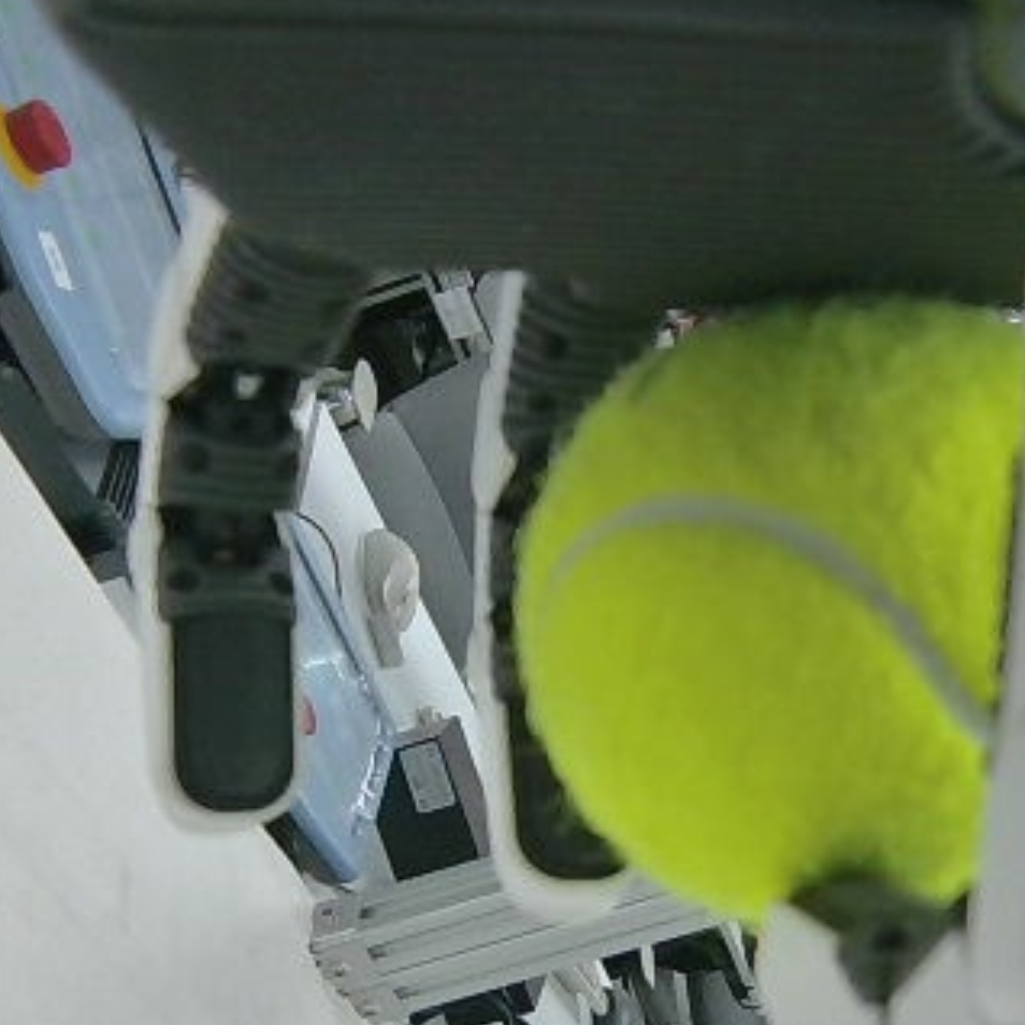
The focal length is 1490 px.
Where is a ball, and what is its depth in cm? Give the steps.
Location: (797, 604)
Edges: (728, 915), (789, 308)
Apparent size = √((789 − 728)² + (915 − 308)²) = 610 px
Actual size ≈ 4.6 cm
Distance = focal length × actual size ÷ apparent size = 1490 × 4.6 ÷ 610 = 11.2 cm
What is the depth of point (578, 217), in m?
0.10
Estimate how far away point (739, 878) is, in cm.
11.2
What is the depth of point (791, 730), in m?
0.11
